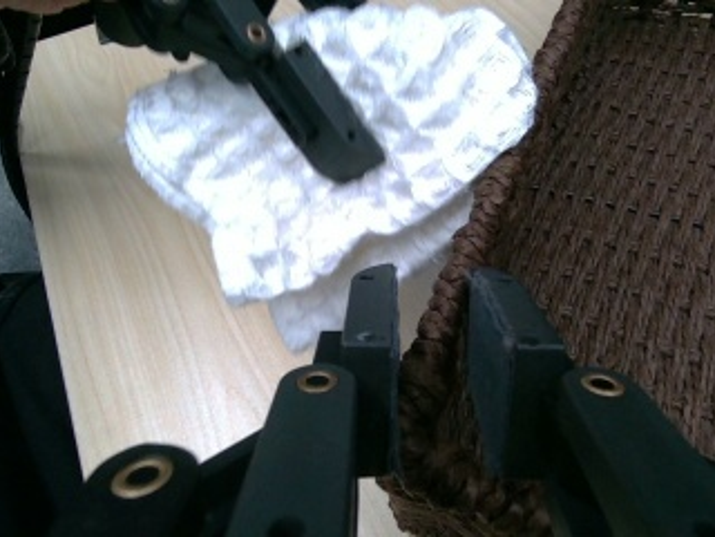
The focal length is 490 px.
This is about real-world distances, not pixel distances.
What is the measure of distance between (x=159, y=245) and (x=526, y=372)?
9.75 inches

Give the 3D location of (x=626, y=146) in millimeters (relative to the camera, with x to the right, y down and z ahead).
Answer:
(148, -67, 258)

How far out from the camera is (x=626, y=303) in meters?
0.213

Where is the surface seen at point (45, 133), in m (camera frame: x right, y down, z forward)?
(-0.213, -0.093, 0.342)

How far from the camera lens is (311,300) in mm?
153

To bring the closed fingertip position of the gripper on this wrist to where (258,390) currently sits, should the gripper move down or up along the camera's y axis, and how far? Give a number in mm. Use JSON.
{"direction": "down", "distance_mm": 49}

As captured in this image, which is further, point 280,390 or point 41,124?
point 41,124

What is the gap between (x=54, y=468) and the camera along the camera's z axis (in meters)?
0.279

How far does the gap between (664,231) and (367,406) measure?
0.713ft

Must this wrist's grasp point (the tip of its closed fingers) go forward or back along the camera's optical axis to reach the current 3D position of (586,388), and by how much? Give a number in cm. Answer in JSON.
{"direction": "back", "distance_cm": 4.5}

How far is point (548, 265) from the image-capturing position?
0.744ft

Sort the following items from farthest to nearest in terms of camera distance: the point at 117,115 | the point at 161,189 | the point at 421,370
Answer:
1. the point at 117,115
2. the point at 161,189
3. the point at 421,370

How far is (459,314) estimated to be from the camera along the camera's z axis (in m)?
0.110

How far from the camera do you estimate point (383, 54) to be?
13.2 cm

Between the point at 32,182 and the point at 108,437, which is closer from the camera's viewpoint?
the point at 108,437

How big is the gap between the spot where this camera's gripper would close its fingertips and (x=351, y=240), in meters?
0.036

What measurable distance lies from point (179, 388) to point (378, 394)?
18.0 cm

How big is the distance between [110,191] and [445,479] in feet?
0.937

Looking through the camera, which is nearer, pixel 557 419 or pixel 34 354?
pixel 557 419

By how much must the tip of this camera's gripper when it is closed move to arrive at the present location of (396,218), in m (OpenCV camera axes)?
(-0.004, -0.021, 0.024)

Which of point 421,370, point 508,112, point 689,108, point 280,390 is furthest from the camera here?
point 689,108

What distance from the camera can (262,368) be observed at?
9.09 inches

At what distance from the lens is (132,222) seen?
0.289 m

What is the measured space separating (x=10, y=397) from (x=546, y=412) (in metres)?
0.330

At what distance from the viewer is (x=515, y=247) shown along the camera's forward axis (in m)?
0.232

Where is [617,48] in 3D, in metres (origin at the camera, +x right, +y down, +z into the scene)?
(0.165, -0.140, 0.297)
